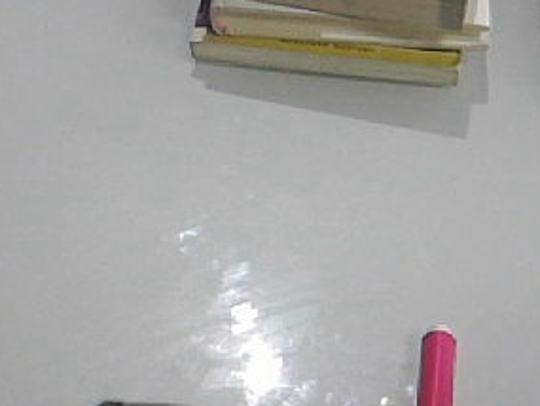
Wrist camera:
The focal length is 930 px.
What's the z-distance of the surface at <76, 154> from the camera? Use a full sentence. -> The z-distance from the camera to the surface at <76, 154> is 501 mm.
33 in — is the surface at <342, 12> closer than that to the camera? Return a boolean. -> true
